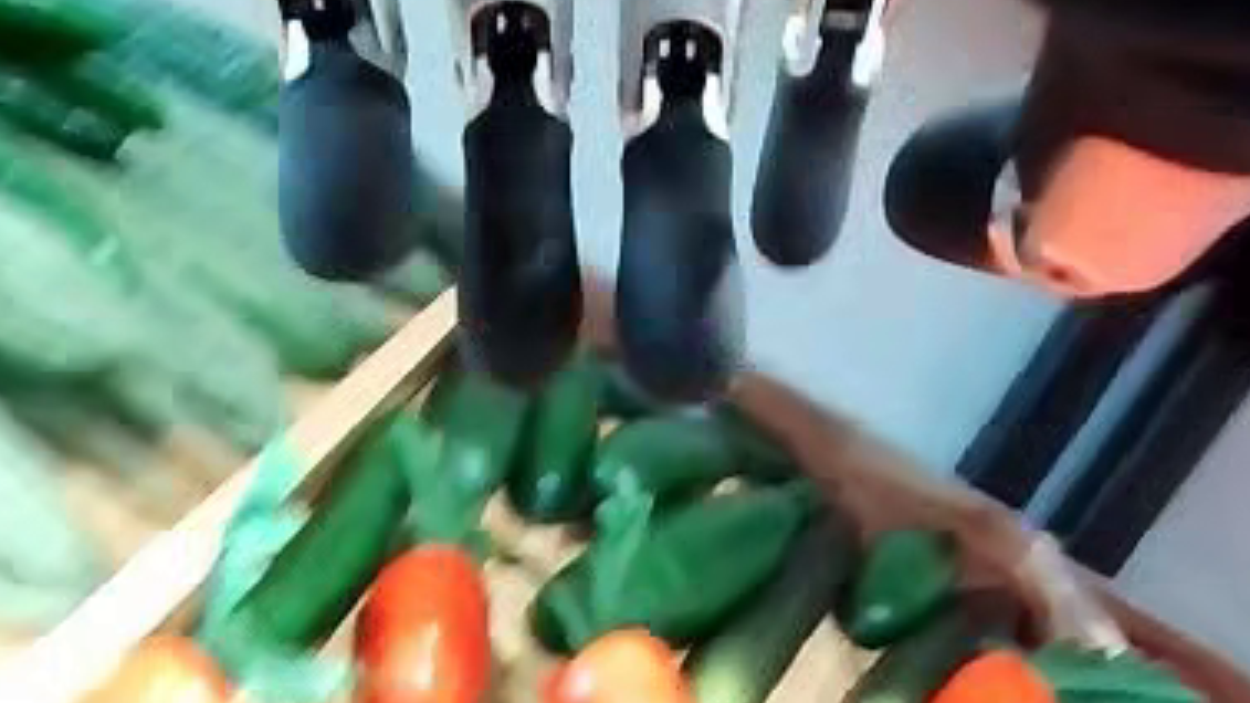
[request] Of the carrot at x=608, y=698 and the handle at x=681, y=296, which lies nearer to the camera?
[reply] handle
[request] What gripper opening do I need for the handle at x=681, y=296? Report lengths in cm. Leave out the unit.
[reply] 1.6
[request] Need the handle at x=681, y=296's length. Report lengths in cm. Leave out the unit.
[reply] 4.0
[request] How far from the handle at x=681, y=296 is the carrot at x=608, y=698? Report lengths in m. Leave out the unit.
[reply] 0.192
